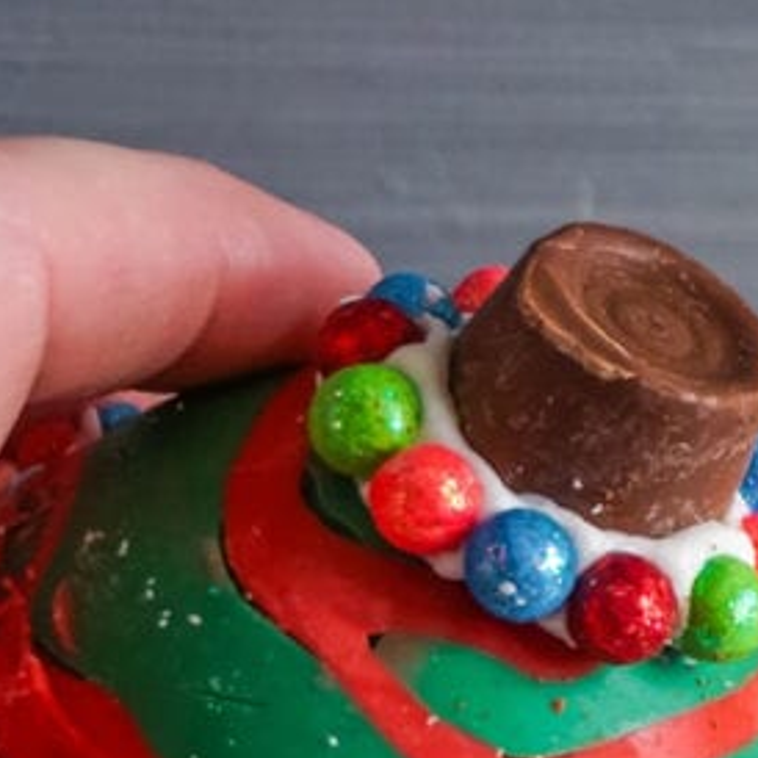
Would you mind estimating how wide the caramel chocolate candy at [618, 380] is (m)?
0.02 m
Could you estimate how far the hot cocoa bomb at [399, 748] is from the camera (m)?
0.26 m
